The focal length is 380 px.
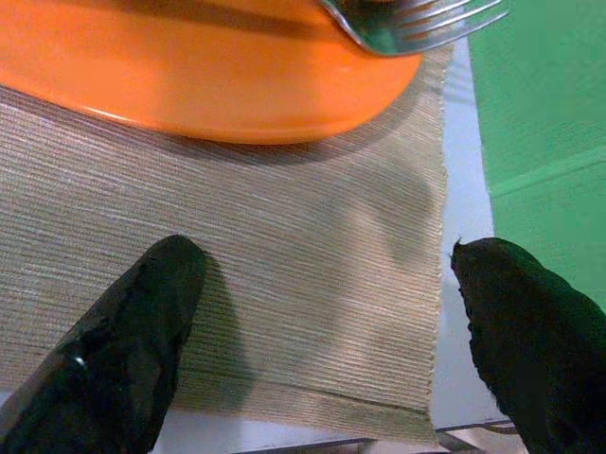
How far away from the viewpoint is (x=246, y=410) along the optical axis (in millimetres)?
95

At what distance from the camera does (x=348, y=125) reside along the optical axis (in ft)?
0.391

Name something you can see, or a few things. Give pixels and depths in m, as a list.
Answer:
- orange plate (188,85): 0.101 m

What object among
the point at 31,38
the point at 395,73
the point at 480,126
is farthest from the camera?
the point at 480,126

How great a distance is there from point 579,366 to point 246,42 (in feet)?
0.366

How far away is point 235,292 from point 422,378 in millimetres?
64

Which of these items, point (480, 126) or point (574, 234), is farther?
point (480, 126)

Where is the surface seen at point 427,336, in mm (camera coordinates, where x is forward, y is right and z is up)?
(122, 40, -35)

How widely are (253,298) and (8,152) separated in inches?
2.64

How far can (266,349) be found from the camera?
0.330ft

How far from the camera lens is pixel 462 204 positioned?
14.9 cm

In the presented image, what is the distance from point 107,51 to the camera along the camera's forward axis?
95 mm

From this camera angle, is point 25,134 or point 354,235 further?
point 354,235

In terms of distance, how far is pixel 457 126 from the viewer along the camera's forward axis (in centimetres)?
16.2

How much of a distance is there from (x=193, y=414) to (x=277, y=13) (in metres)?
0.119

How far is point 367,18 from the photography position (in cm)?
13.1

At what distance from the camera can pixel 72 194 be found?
0.299 feet

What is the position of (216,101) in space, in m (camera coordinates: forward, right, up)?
(0.103, -0.023, 0.033)
